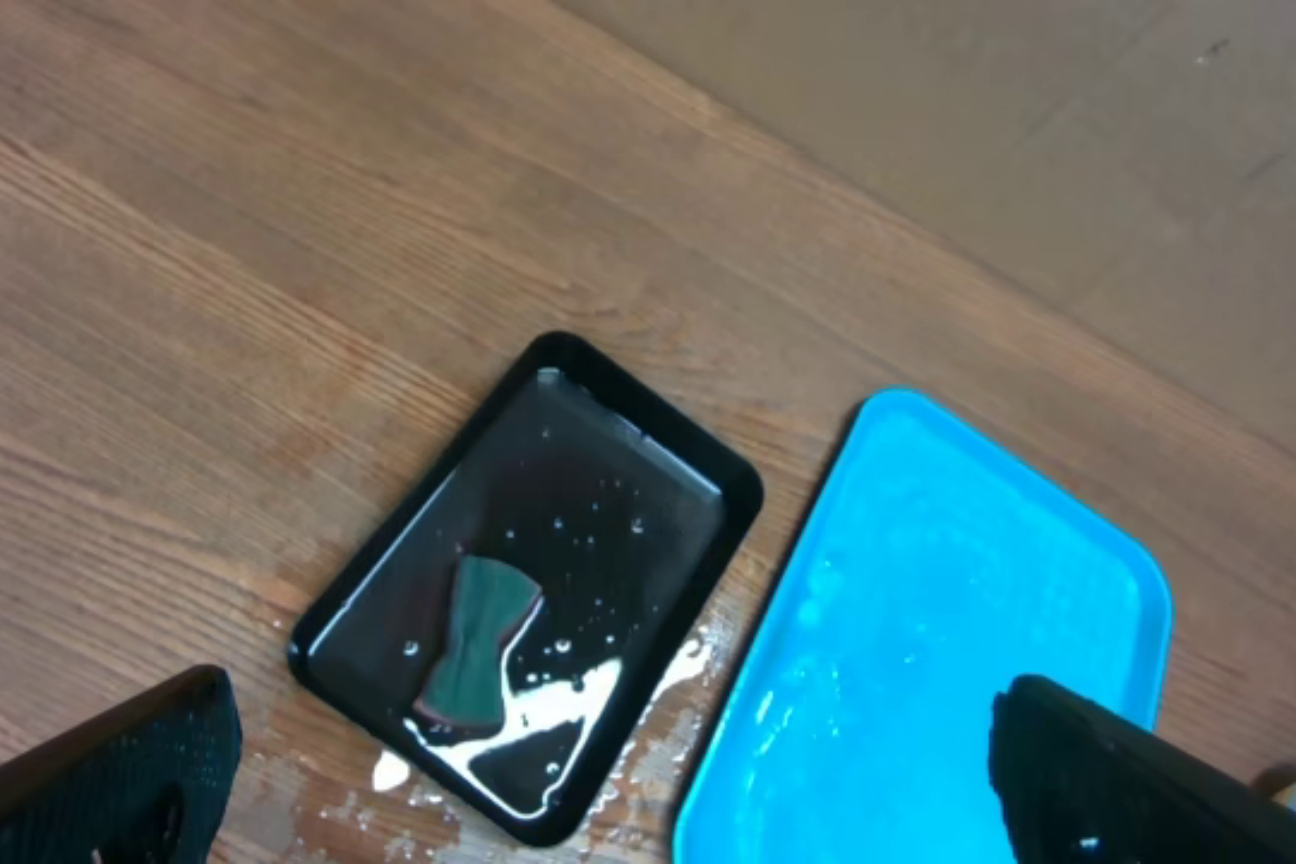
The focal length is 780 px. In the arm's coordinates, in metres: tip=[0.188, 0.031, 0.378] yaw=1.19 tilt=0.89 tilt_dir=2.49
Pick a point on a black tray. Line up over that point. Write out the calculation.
Black tray: pixel (579, 488)
Going straight down, the gripper lands at: (396, 742)
Error right in the picture: about 0.102 m
Error up in the picture: about 0.160 m
Picture right, in the arm's axes = (cos(yaw), sin(yaw)) = (cos(1.19), sin(1.19)) = (0.372, 0.928)
Picture up, in the arm's axes = (-sin(yaw), cos(yaw)) = (-0.928, 0.372)
Move = error right * picture right + error up * picture up = 0.102 * (0.372, 0.928) + 0.160 * (-0.928, 0.372) = (-0.111, 0.154) m
Goal = tip + move = (0.188, 0.031) + (-0.111, 0.154) = (0.077, 0.185) m
Length of the move = sqrt((-0.111)^2 + 0.154^2) = 0.190 m
Lined up to begin with (within 0.02 m)? 0.190 >= 0.02, so no
